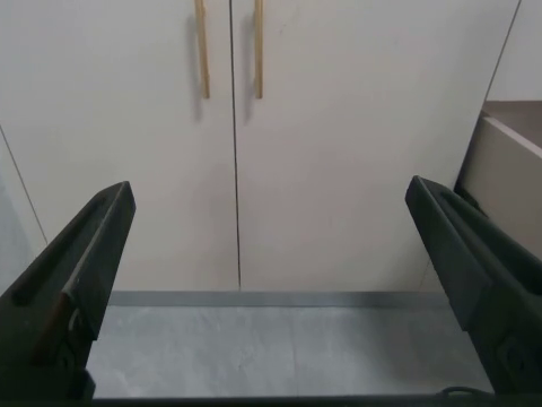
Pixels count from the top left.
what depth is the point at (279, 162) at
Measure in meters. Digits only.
0.620
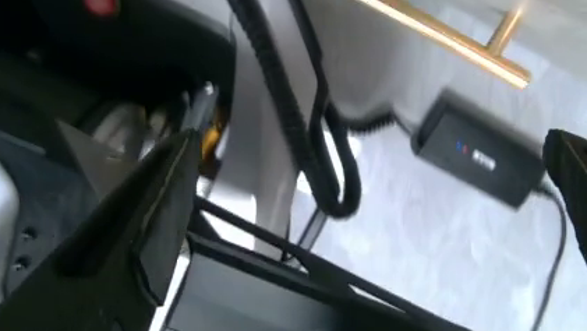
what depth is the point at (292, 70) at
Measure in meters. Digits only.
0.465
